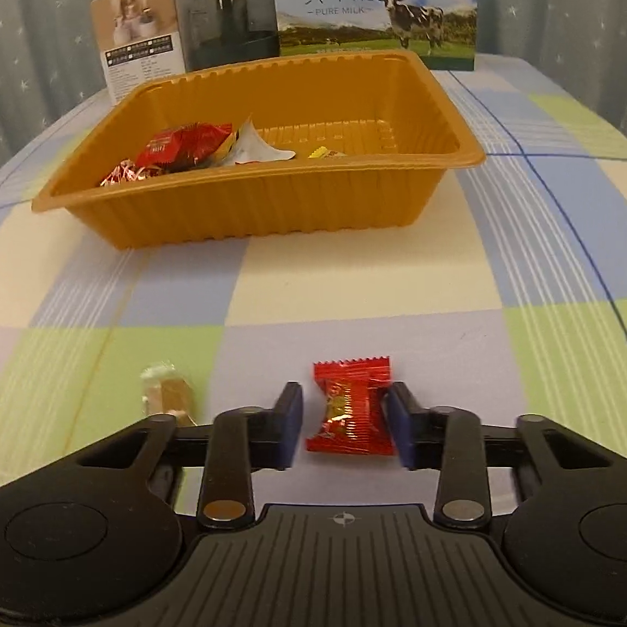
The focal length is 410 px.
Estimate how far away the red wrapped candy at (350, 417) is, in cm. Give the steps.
Real size ≈ 3.7 cm
Edges: (350, 359), (350, 454)
Apparent size = 454 - 359 = 95 px
Depth = focal length × real size / apparent size = 410 × 3.7 / 95 = 16.0 cm
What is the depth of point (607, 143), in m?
0.34
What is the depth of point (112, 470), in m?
0.06
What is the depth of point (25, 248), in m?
0.28
